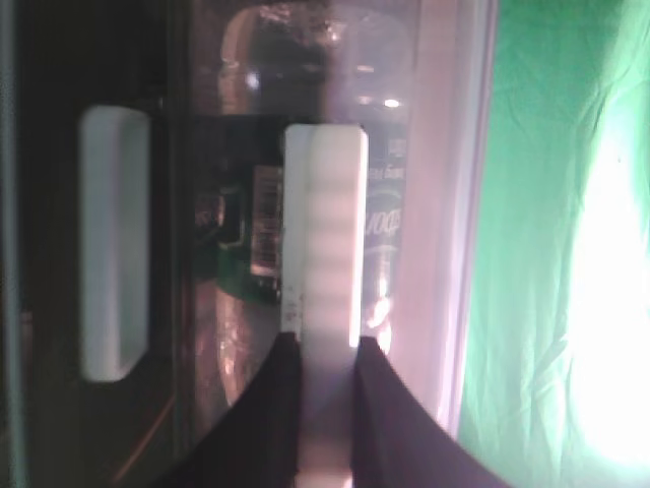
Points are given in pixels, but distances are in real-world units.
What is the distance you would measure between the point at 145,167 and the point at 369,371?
0.478 feet

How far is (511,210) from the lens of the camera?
0.425 metres

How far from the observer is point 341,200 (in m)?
0.100

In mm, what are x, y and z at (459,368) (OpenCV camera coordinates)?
(118, 127, 445)

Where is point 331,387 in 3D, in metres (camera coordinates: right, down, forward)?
(0.001, 0.033, 0.103)

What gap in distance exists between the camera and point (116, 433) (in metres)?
0.227

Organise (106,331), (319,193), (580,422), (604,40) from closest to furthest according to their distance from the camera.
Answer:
(319,193) → (106,331) → (604,40) → (580,422)

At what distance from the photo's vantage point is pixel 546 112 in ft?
1.351

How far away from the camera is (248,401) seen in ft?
0.281

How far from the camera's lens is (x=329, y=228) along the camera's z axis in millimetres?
100

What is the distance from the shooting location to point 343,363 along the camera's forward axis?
0.337 feet

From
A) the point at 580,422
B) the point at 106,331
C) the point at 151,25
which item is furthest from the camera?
the point at 580,422

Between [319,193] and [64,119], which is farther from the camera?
[64,119]

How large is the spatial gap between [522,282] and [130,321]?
1.114 feet

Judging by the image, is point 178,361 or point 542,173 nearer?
point 178,361

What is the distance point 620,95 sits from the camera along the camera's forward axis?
0.408 metres

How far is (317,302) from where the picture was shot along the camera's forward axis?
10.1 centimetres

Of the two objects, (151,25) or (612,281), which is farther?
(612,281)

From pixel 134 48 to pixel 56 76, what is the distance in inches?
1.39

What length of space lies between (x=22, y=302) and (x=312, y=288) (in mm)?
178

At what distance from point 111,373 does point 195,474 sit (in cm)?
12.7

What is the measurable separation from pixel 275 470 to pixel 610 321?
1.477 feet

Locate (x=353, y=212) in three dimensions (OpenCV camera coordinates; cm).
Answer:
(0.5, -0.3, 10.0)
